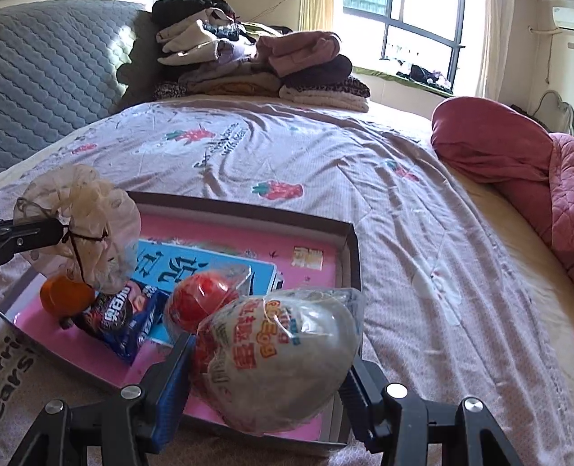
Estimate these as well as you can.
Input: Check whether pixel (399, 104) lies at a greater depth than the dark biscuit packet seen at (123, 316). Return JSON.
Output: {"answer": true}
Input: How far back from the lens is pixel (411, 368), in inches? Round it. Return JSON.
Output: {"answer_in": 7}
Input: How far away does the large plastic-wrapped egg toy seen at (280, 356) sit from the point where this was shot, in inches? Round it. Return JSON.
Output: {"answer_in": 3}
